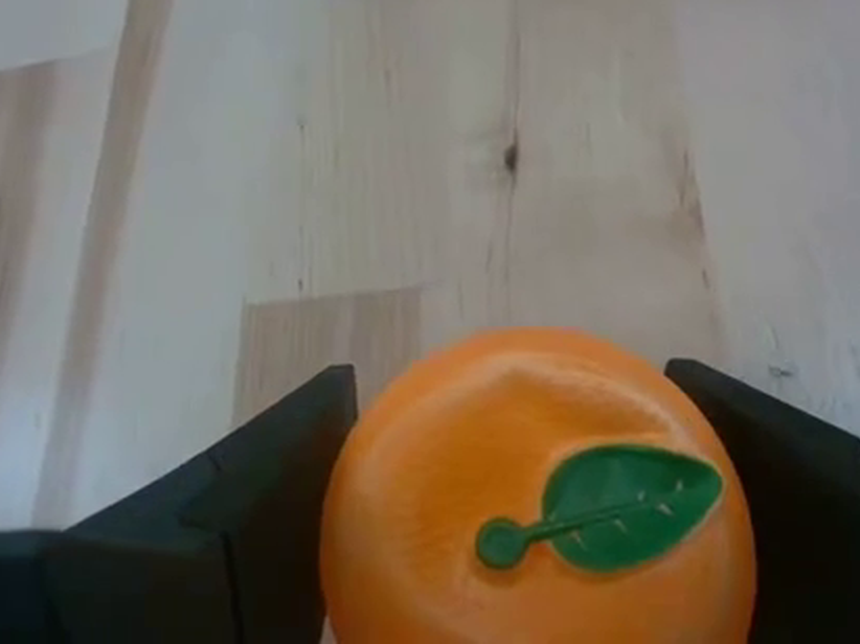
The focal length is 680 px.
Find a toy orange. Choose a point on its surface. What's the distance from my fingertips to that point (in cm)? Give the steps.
Where the fingertips would meet: at (515, 389), depth ≈ 10.9 cm
Toy orange: at (540, 507), depth ≈ 7.2 cm
Ahead = object depth - fingertip depth = 7.2 - 10.9 = -3.7 cm
Right of the fingertips ≈ -0.1 cm
Down from the fingertips ≈ 0.6 cm
Straight-line distance = √(ahead² + right² + down²) = √((-3.7)² + (-0.1)² + 0.6²) = 3.7 cm
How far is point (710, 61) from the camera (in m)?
0.13
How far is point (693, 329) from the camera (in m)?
0.11
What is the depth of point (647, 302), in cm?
11.5
